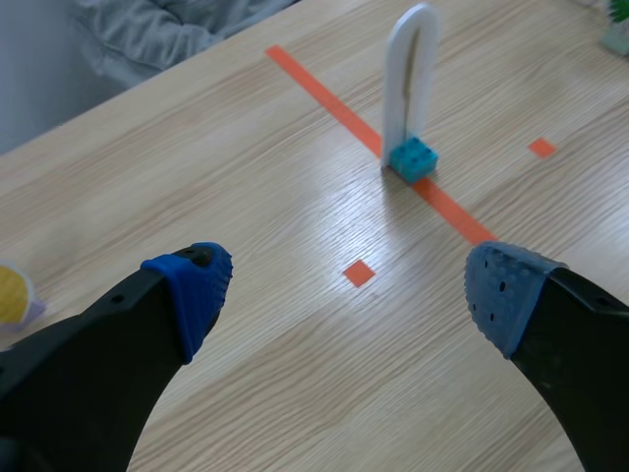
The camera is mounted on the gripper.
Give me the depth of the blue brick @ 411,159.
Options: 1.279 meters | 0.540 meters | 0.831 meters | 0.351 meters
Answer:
0.351 meters
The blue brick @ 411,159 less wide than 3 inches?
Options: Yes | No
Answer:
Yes
